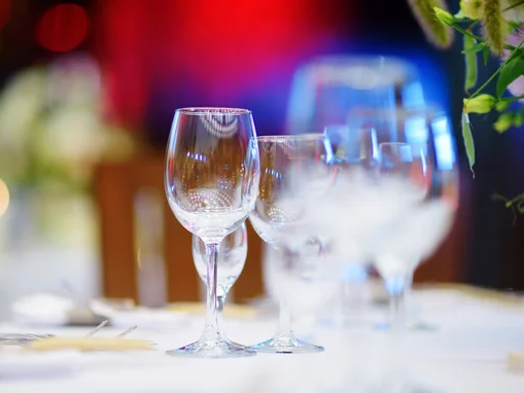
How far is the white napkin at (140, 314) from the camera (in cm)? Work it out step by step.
Endpoints: (90, 308), (188, 321)
Physical size ≈ 9.5 cm
Apparent size = √((188 - 90)² + (321 - 308)²) = 99 px
Focal length ≈ 1680 px
Distance = focal length · physical size / apparent size = 1680 · 9.5 / 99 = 161.2 cm
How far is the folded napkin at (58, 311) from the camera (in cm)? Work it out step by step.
Endpoints: (12, 317), (105, 318)
Physical size ≈ 9.0 cm
Apparent size = √((105 - 12)² + (318 - 317)²) = 93 px
Distance = focal length · physical size / apparent size = 1680 · 9.0 / 93 = 162.6 cm
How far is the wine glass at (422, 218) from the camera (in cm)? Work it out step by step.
Endpoints: (392, 109), (431, 330)
Physical size ≈ 20.7 cm
Apparent size = √((431 - 392)² + (330 - 109)²) = 224 px
Distance = focal length · physical size / apparent size = 1680 · 20.7 / 224 = 155.2 cm
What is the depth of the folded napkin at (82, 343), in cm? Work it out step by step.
Endpoints: (28, 344), (154, 344)
Physical size ≈ 10.3 cm
Apparent size = 154 - 28 = 126 px
Distance = focal length · physical size / apparent size = 1680 · 10.3 / 126 = 137.3 cm
